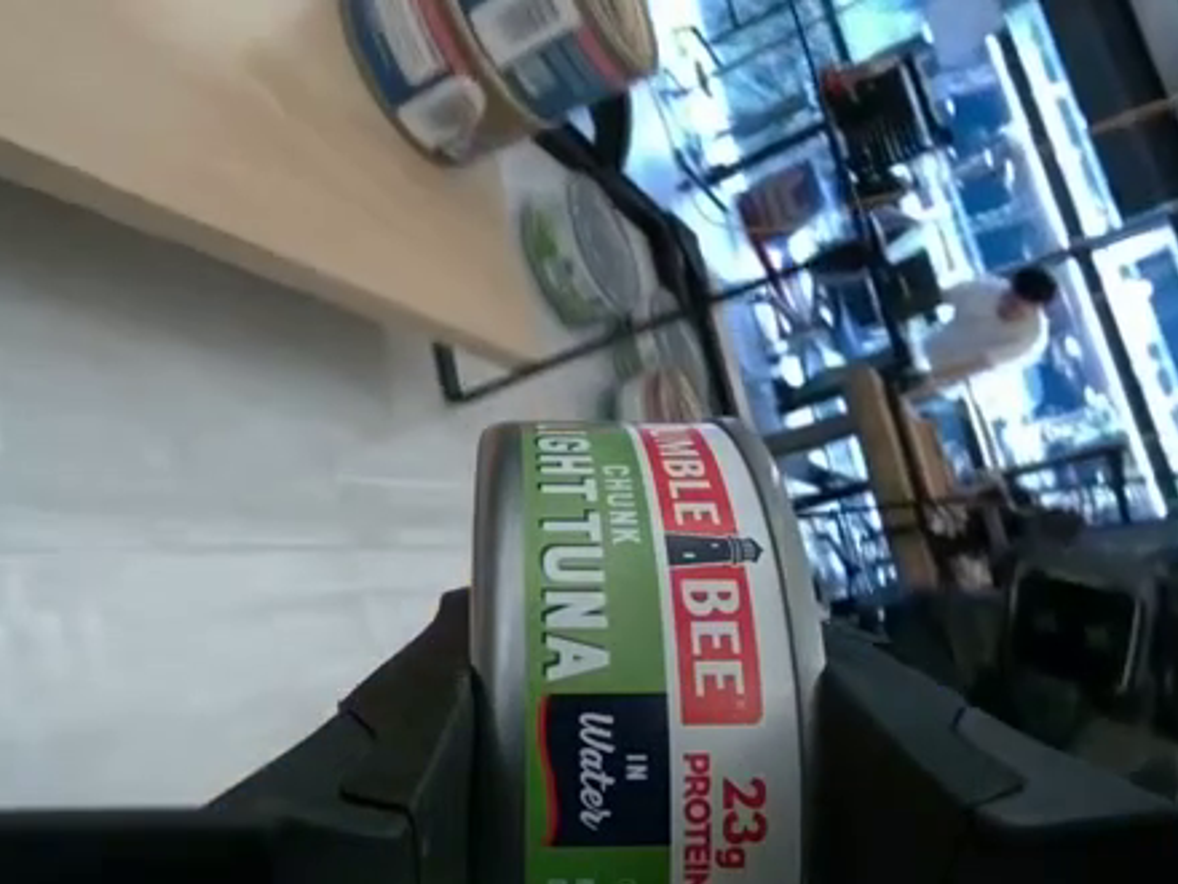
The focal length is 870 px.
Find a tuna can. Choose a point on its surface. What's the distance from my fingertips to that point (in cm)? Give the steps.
Where the fingertips would meet: pixel (618, 642), depth: about 11.0 cm
Tuna can: pixel (646, 614), depth: about 8.6 cm
Forward = object depth - fingertip depth = 8.6 - 11.0 = -2.4 cm
Right of the fingertips: about 0.1 cm
Down from the fingertips: about -0.7 cm
Total distance = sqrt(forward^2 + right^2 + down^2) = sqrt((-2.4)^2 + 0.1^2 + (-0.7)^2) = 2.5 cm
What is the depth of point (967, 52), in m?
3.63
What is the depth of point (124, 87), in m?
0.21
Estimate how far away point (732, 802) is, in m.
0.08
